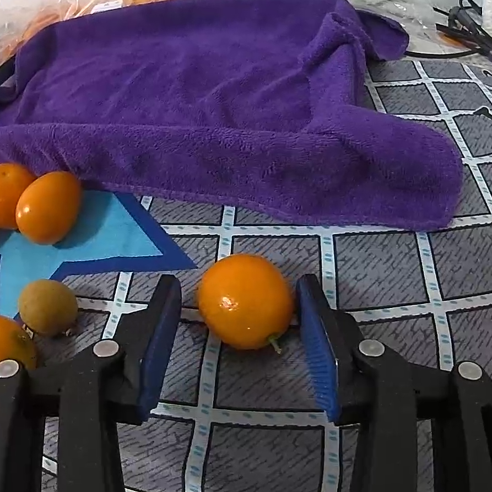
Input: Listing them right to left as the camera sees them, which should I name first, the orange seen at (245, 298) or the small greenish-brown fruit seen at (46, 303)?
a: the orange
b: the small greenish-brown fruit
Output: a
Input: If a line-scan sensor read this frame column by column starting from the left edge, which would it capture first, the blue star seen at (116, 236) or the orange seen at (245, 298)?
a: the blue star
b: the orange
Output: a
